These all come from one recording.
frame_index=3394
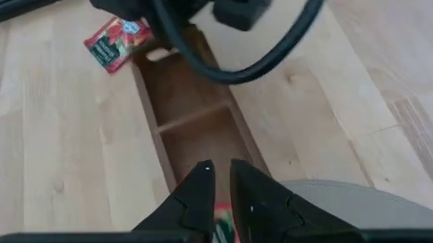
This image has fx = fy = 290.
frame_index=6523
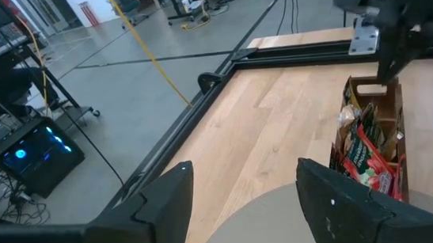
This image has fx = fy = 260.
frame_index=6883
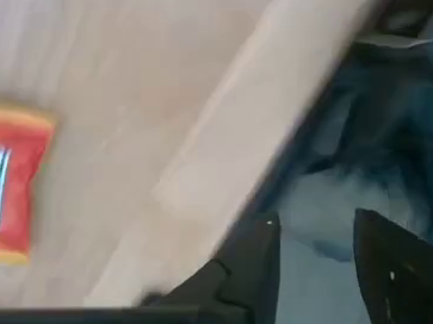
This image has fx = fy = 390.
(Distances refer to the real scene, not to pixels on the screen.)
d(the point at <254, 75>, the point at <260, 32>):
1.9 centimetres
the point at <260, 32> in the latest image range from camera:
16.8 centimetres
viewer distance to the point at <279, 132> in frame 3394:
28.5 centimetres
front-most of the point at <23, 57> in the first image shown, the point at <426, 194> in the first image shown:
the point at <426, 194> in the first image shown
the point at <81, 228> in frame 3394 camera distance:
27.3 centimetres
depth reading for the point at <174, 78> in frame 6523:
294.0 centimetres
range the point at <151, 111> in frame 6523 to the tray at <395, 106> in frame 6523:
234.5 centimetres
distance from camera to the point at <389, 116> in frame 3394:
27.8 centimetres
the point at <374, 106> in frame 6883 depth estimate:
18.0 centimetres
